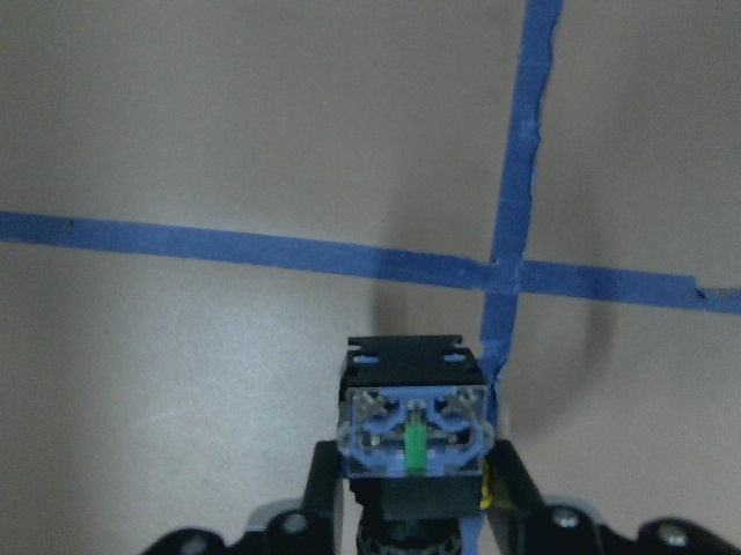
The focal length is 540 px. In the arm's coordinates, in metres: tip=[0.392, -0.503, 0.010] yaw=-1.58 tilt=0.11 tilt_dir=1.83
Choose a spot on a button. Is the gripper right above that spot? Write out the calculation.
Button: at (413, 430)
Spot straight below the gripper: (412, 472)
Gap right in the picture ≈ 0.002 m
Gap up in the picture ≈ 0.022 m
Picture right, in the arm's axes = (cos(yaw), sin(yaw)) = (cos(-1.58), sin(-1.58)) = (-0.009, -1.000)
Picture up, in the arm's axes = (-sin(yaw), cos(yaw)) = (1.000, -0.009)
Move = gap right · picture right + gap up · picture up = 0.002 · (-0.009, -1.000) + 0.022 · (1.000, -0.009) = (0.022, -0.002) m
Target = tip + move = (0.392, -0.503) + (0.022, -0.002) = (0.414, -0.505) m
Length of the move = √(0.022² + (-0.002)²) = 0.022 m
Lined up (within 0.02 m)? 0.022 ≥ 0.02, so no
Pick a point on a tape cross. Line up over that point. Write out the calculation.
Tape cross: at (506, 278)
Spot straight below the gripper: (412, 472)
Gap right in the picture ≈ 0.028 m
Gap up in the picture ≈ 0.056 m
Picture right, in the arm's axes = (cos(yaw), sin(yaw)) = (cos(-1.58), sin(-1.58)) = (-0.009, -1.000)
Picture up, in the arm's axes = (-sin(yaw), cos(yaw)) = (1.000, -0.009)
Move = gap right · picture right + gap up · picture up = 0.028 · (-0.009, -1.000) + 0.056 · (1.000, -0.009) = (0.056, -0.029) m
Target = tip + move = (0.392, -0.503) + (0.056, -0.029) = (0.448, -0.532) m
Length of the move = √(0.056² + (-0.029)²) = 0.063 m
Lined up already (within 0.02 m)? 0.063 ≥ 0.02, so no
